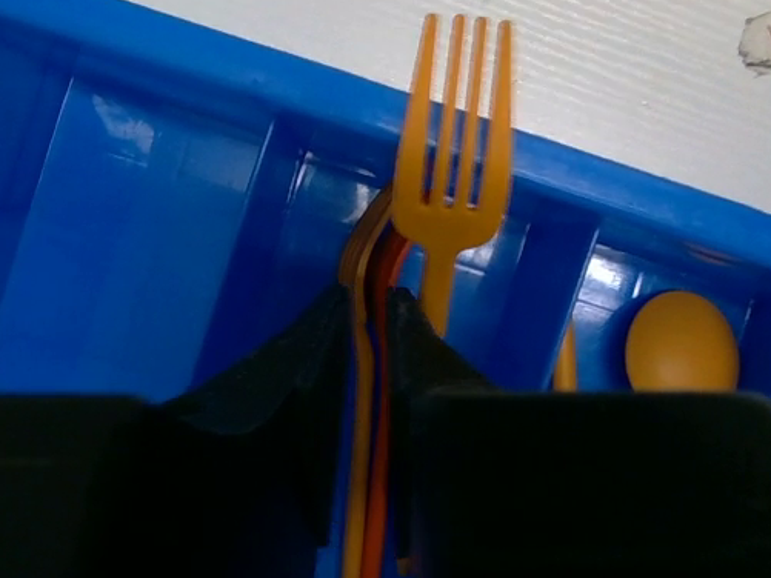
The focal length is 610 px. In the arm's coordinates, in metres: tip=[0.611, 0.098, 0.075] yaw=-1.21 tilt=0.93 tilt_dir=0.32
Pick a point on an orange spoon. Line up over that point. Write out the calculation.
Orange spoon: pixel (684, 342)
Where the gripper would land: (365, 291)
Error right in the image ≈ 0.102 m
Error up in the image ≈ -0.016 m
Image right, in the arm's axes = (cos(yaw), sin(yaw)) = (cos(-1.21), sin(-1.21)) = (0.353, -0.936)
Image up, in the arm's axes = (-sin(yaw), cos(yaw)) = (0.936, 0.353)
Move = error right × image right + error up × image up = 0.102 × (0.353, -0.936) + (-0.016) × (0.936, 0.353) = (0.021, -0.101) m
Target = tip + move = (0.611, 0.098) + (0.021, -0.101) = (0.632, -0.003) m
Length of the move = √(0.021² + (-0.101)²) = 0.103 m
Lined up before the move (within 0.02 m)? 0.103 ≥ 0.02, so no
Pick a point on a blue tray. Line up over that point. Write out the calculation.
Blue tray: pixel (93, 26)
Where the gripper would land: (365, 291)
Error right in the image ≈ -0.057 m
Error up in the image ≈ 0.057 m
Image right, in the arm's axes = (cos(yaw), sin(yaw)) = (cos(-1.21), sin(-1.21)) = (0.353, -0.936)
Image up, in the arm's axes = (-sin(yaw), cos(yaw)) = (0.936, 0.353)
Move = error right × image right + error up × image up = -0.057 × (0.353, -0.936) + 0.057 × (0.936, 0.353) = (0.033, 0.073) m
Target = tip + move = (0.611, 0.098) + (0.033, 0.073) = (0.644, 0.171) m
Length of the move = √(0.033² + 0.073²) = 0.080 m
Lined up before the move (within 0.02 m)? 0.080 ≥ 0.02, so no
